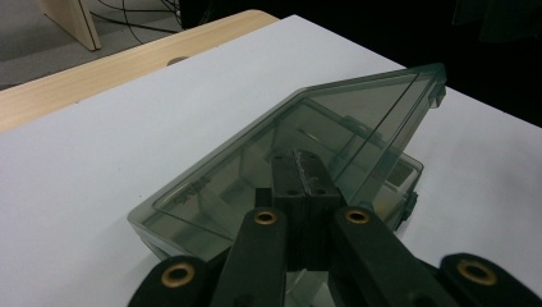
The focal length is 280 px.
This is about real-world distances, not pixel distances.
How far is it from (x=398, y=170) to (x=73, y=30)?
1.886 metres

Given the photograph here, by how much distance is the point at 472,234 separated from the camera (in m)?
0.251

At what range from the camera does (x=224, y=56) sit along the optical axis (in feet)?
1.280

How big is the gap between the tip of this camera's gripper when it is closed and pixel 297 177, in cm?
2.0

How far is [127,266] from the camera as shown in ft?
0.640

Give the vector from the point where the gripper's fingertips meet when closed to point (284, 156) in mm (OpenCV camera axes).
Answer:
(-4, -6, 8)

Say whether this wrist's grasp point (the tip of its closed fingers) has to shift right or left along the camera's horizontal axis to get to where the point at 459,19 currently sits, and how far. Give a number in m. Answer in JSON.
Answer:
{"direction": "right", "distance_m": 0.110}

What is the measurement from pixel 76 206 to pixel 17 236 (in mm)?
38

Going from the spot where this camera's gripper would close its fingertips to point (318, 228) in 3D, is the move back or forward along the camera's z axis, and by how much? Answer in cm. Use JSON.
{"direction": "back", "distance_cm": 3.2}

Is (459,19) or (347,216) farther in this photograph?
(459,19)

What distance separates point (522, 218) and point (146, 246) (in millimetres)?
345

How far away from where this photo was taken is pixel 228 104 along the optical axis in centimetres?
32.6

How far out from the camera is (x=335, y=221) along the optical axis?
0.232 ft

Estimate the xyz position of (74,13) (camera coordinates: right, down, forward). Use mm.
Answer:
(-995, -712, 1395)

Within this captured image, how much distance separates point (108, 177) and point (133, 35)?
1.739 meters

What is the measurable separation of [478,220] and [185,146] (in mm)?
291

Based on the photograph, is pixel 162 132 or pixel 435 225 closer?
pixel 435 225

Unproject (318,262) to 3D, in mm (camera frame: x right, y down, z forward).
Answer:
(14, 33, 83)

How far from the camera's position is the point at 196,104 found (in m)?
0.318

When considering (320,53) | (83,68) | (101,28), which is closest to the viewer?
(83,68)

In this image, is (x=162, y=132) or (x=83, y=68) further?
(x=83, y=68)

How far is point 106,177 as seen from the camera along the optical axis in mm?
240

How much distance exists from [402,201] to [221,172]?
0.462 feet

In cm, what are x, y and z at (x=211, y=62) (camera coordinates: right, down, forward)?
(-8.1, -12.5, 37.8)

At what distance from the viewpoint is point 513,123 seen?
14.71 inches

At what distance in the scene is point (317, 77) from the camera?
388mm

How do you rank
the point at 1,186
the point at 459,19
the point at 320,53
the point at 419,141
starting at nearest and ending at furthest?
the point at 459,19
the point at 1,186
the point at 419,141
the point at 320,53
